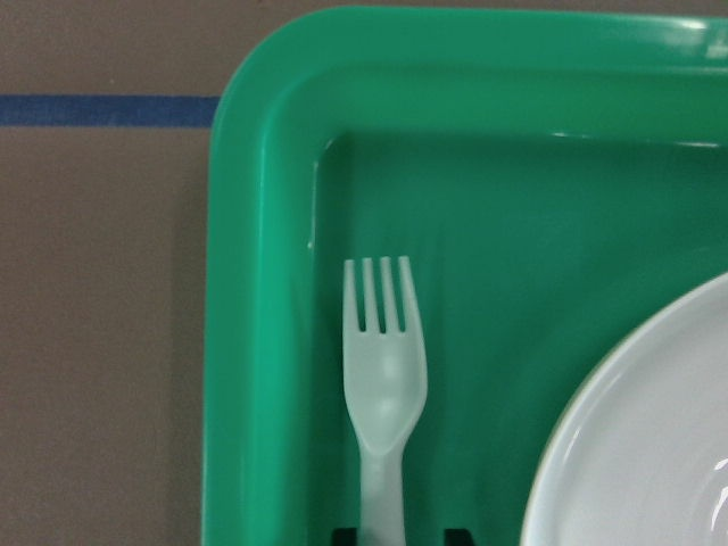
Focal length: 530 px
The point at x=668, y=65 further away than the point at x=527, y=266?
no
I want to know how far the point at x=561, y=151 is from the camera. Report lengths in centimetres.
16.0
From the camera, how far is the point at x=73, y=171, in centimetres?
16.4
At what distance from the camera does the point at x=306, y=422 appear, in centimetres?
16.2
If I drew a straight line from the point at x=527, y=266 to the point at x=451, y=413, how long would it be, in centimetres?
5.1
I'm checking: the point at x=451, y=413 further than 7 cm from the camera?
yes
